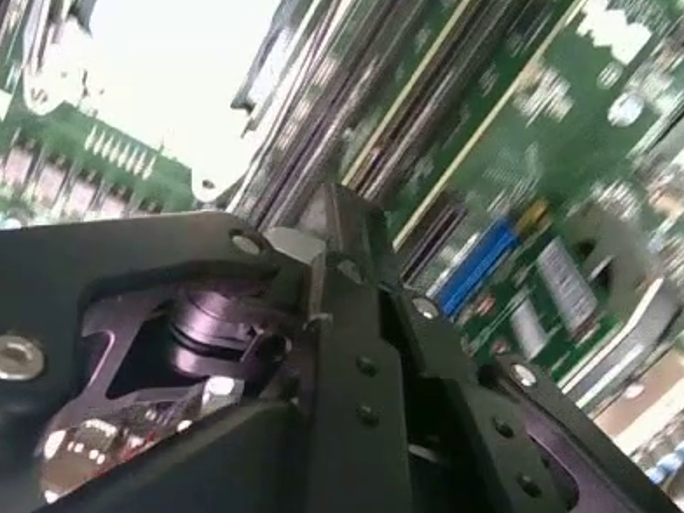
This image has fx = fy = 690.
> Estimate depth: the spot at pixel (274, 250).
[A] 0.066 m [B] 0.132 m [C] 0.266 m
[B]
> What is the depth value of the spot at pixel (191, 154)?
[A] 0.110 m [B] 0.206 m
[B]
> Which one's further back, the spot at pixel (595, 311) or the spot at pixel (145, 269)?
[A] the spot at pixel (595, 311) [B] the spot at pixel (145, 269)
[A]
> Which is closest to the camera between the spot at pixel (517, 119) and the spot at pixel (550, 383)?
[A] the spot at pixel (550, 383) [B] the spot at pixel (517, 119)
[A]
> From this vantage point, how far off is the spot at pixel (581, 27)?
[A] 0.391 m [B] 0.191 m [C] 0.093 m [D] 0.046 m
[B]
